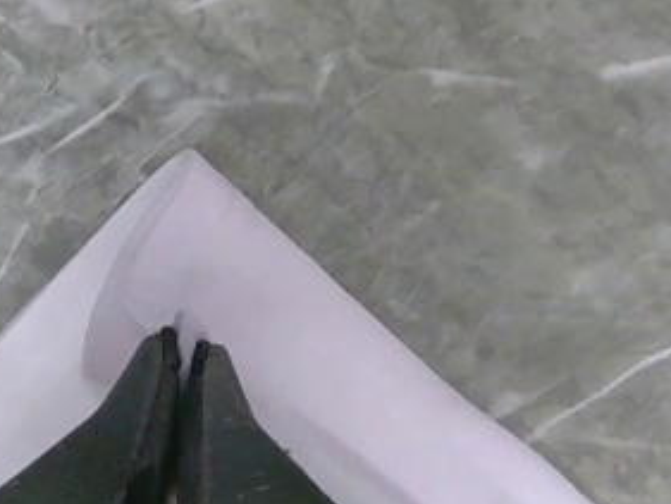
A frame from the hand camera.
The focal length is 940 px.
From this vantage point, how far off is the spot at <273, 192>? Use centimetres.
about 22.2 cm
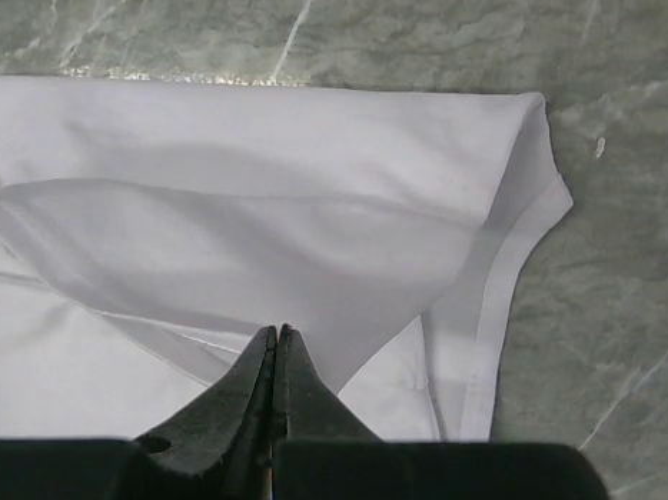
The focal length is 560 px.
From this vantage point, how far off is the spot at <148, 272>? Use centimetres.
about 29.7 cm
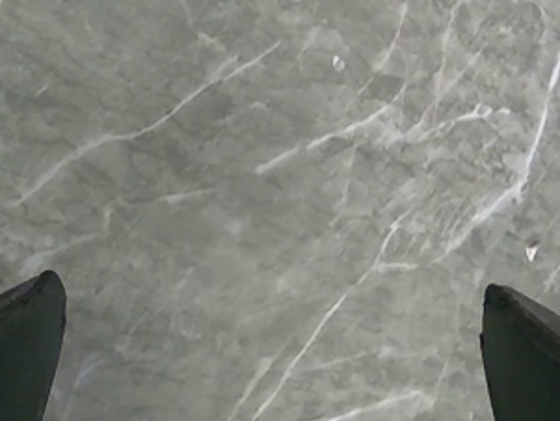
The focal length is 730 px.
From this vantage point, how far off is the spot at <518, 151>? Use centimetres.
about 41.4 cm
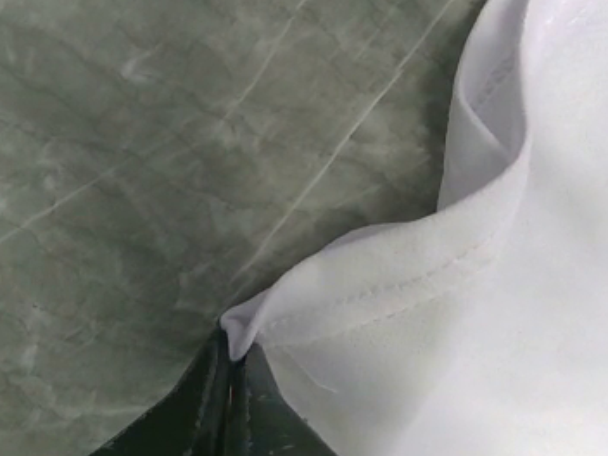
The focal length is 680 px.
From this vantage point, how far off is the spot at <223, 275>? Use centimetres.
about 14.1 cm
